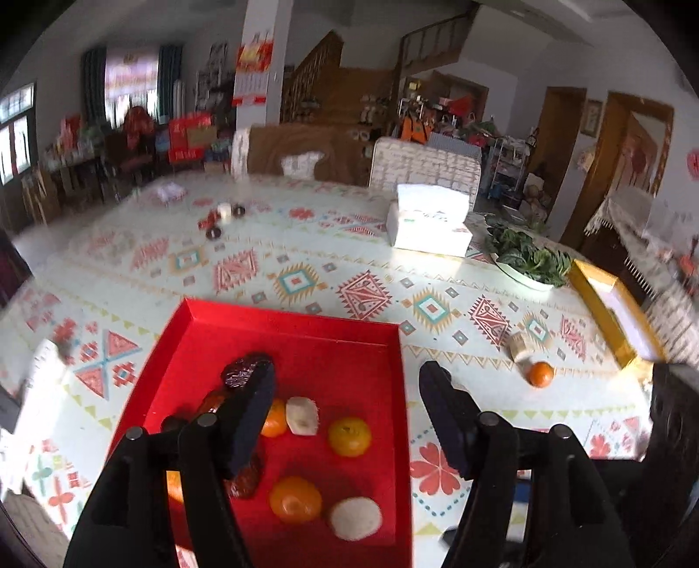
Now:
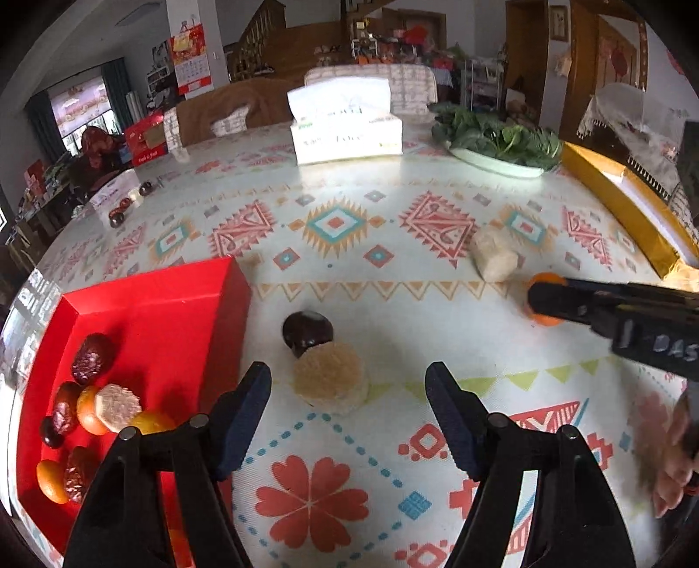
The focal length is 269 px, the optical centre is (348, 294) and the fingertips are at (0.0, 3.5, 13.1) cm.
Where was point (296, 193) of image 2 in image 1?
[398, 274]
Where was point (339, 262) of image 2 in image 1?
[440, 337]
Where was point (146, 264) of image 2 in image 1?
[274, 296]
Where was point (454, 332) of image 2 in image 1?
[498, 387]
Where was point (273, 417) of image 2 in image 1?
[417, 423]
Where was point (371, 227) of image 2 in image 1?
[453, 316]
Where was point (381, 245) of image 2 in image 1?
[460, 331]
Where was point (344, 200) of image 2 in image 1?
[433, 291]
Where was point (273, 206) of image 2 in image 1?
[384, 280]
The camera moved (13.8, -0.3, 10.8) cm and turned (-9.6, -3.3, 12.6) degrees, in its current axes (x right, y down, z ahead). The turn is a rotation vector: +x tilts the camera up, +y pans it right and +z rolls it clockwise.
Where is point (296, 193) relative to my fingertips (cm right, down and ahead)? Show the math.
Match in image 1: (398, 274)
Lens distortion: small
Corrected for the turn = (398, 274) rotated by (9.6, 3.3, -12.6) degrees = (405, 215)
Parallax in x = 405 - 296 = 109 px
Pixels from centre = 405 - 348 = 57 px
Depth = (focal length × move right - pixels from centre × move ahead) / parallax = (269 × 13.8 - 57 × 10.8) / 109 = (3712.2 - 615.6) / 109 = 3096.6 / 109 = 28.4 cm
Right of the camera ≈ -5.9 cm
Down from the camera ≈ -11.4 cm
From the fingertips = (right, down, depth) - fingertips = (-5.9, -11.4, 28.4) - (0.0, 3.5, 13.1) = (-5.9, -14.9, 15.3) cm
Between the fingers? no
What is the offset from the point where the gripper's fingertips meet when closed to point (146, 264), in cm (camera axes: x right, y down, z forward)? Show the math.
Match in image 1: (274, 296)
Lens distortion: too large to triangulate
Depth ≈ 22.4 cm
Right of the camera ≈ -21.4 cm
Down from the camera ≈ -3.2 cm
From the fingertips = (right, down, depth) - fingertips = (-21.4, -3.2, 22.4) - (0.0, 3.5, 13.1) = (-21.4, -6.7, 9.3) cm
Between the fingers? no
